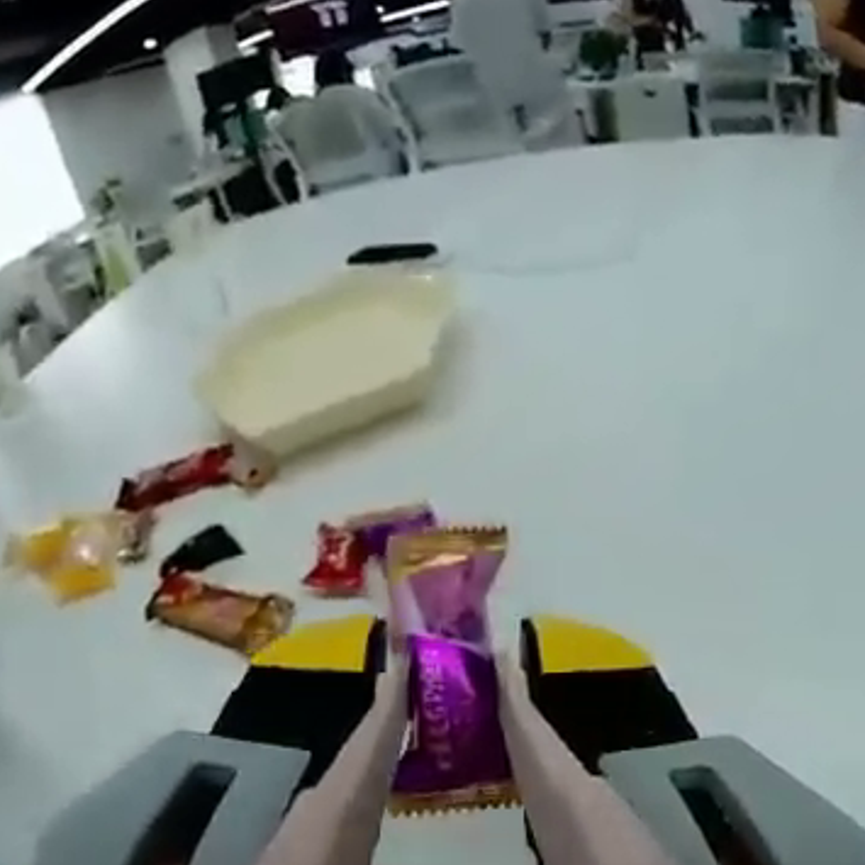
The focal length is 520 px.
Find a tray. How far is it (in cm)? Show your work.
Position in the image: (339, 359)
Endpoints: (215, 414), (454, 305)
Span in the image = √((454 − 215)² + (414 − 305)²) = 263 px
Real span ≈ 20.5 cm
Distance from the camera = focal length × real span ÷ span in the image = 520 × 20.5 ÷ 263 = 40.5 cm
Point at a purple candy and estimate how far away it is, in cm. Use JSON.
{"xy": [454, 768], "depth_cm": 8.4}
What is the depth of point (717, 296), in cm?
36.0
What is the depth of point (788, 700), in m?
0.131
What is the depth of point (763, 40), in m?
2.452
